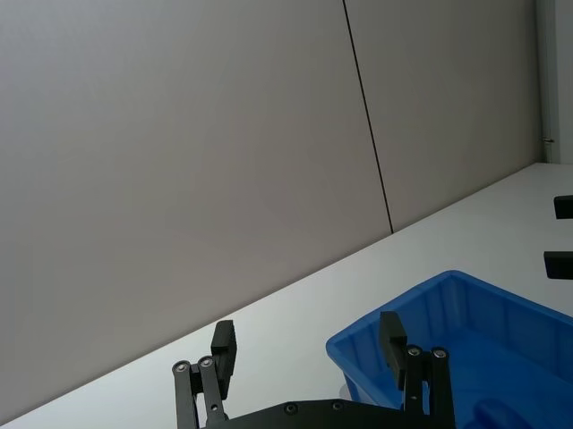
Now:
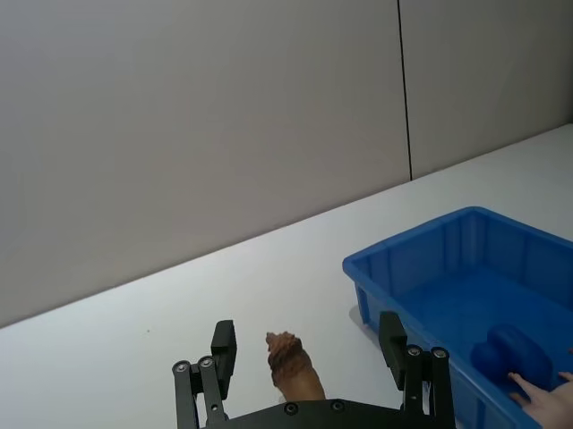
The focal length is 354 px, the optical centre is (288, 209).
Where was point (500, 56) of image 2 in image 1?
[461, 110]
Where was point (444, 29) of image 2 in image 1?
[405, 92]
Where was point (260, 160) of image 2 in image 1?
[240, 232]
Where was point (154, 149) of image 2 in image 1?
[132, 234]
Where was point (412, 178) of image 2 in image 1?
[393, 230]
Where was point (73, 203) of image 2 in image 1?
[52, 297]
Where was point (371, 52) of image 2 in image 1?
[338, 119]
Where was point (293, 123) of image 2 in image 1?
[269, 194]
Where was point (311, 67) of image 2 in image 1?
[282, 139]
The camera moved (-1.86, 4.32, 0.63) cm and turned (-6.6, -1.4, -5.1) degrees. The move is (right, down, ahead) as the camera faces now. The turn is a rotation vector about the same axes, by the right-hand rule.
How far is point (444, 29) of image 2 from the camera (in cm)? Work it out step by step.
Match in image 1: (405, 92)
Lens distortion: small
With the camera's turn undone = (405, 92) rotated by (6.6, 1.4, 5.1) degrees = (433, 56)
Shift in y = 56 - 29 = 27 px
Pixels from centre = 56 - 209 = -153 px
Depth = (focal length * move down - pixels from centre * move ahead) / shift = (354 * 4.32 - (-153) * 0.63) / 27 = (1529.28 - (-96.39)) / 27 = 1625.67 / 27 = 60.2 cm
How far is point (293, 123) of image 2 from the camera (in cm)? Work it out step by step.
Match in image 1: (269, 194)
Lens distortion: small
With the camera's turn undone = (269, 194) rotated by (6.6, 1.4, 5.1) degrees = (281, 152)
Shift in y = 152 - 123 = 29 px
Pixels from centre = 152 - 209 = -57 px
Depth = (focal length * move down - pixels from centre * move ahead) / shift = (354 * 4.32 - (-57) * 0.63) / 29 = (1529.28 - (-35.91)) / 29 = 1565.19 / 29 = 54.0 cm
